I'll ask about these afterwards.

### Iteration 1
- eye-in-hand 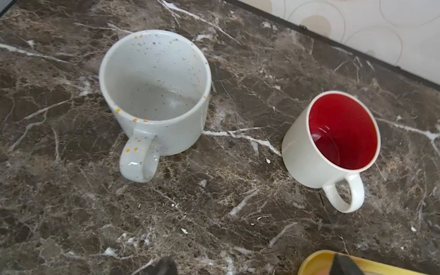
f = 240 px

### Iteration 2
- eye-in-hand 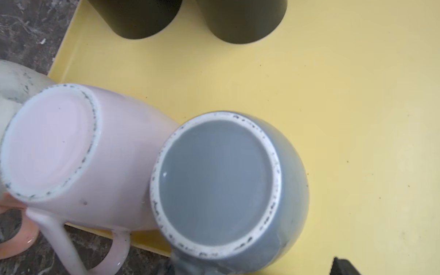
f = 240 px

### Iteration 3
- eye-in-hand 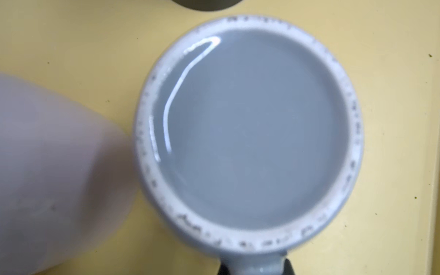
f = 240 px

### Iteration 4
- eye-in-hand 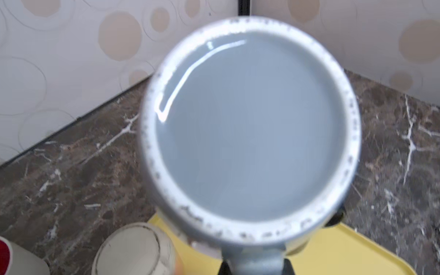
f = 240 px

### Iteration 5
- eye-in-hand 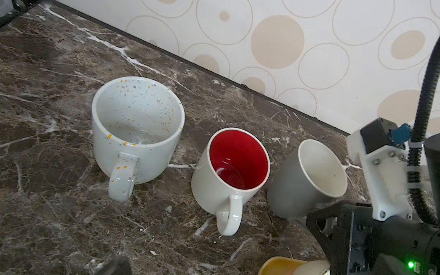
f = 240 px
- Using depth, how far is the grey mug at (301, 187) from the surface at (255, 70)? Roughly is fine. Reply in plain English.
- Measured point to point, the grey mug at (301, 187) and the surface at (255, 70) are 29cm apart.
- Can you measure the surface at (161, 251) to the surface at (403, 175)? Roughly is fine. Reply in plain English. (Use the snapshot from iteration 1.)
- The surface at (161, 251) and the surface at (403, 175) sit about 33cm from each other.
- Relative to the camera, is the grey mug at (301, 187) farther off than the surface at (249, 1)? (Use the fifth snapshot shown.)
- No
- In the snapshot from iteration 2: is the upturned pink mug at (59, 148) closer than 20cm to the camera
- Yes
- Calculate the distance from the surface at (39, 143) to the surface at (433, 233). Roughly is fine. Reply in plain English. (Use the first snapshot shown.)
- The distance from the surface at (39, 143) to the surface at (433, 233) is 48cm.
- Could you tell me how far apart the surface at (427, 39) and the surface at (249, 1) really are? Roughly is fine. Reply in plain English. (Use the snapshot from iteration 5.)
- The distance separating the surface at (427, 39) and the surface at (249, 1) is roughly 34cm.
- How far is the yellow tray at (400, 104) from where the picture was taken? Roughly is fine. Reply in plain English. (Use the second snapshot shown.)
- The distance between the lens and the yellow tray at (400, 104) is 17cm.
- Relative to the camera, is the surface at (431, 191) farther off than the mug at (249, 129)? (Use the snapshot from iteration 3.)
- Yes
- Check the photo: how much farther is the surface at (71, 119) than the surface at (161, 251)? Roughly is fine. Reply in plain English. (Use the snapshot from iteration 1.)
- Along the depth axis, the surface at (71, 119) lies beyond the surface at (161, 251) by 4cm.
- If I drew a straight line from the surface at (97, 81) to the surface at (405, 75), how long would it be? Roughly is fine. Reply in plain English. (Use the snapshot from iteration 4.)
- The straight-line distance between the surface at (97, 81) and the surface at (405, 75) is 79cm.
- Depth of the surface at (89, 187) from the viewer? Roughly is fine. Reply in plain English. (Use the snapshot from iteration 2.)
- Seen from the camera, the surface at (89, 187) lies at a depth of 12cm.
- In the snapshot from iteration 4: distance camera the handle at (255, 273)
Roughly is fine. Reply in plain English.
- The estimated depth of the handle at (255, 273) from the camera is 6cm.
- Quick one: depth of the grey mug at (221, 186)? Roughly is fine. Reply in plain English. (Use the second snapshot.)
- Relative to the camera, the grey mug at (221, 186) sits at a depth of 9cm.
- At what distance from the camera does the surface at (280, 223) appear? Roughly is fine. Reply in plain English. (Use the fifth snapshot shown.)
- The camera depth at the surface at (280, 223) is 36cm.
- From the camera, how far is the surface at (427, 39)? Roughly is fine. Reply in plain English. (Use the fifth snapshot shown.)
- The distance from the camera to the surface at (427, 39) comes out to 41cm.
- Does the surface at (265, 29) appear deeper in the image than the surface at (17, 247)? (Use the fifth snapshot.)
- Yes
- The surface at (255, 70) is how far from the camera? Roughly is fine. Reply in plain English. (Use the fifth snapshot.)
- The camera sees the surface at (255, 70) at a depth of 52cm.
